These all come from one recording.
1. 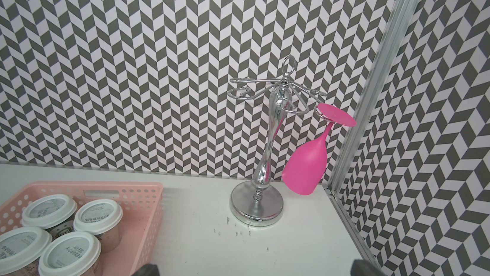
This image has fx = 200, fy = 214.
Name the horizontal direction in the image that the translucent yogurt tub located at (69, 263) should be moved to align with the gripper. Right
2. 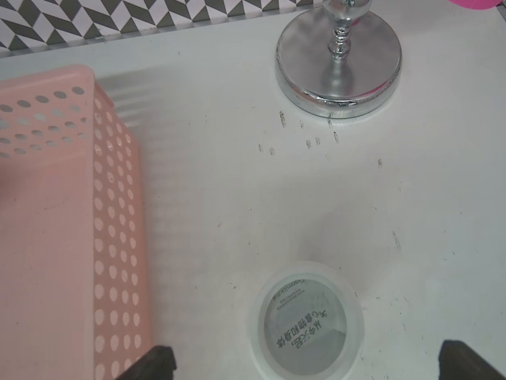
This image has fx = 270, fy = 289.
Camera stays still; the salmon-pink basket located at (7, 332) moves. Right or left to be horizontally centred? Right
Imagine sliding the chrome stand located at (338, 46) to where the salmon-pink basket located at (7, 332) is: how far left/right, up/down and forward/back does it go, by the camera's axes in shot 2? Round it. 29 centimeters left; 26 centimeters down; 8 centimeters back
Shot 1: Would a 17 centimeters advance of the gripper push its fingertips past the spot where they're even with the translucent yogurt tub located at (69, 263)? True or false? True
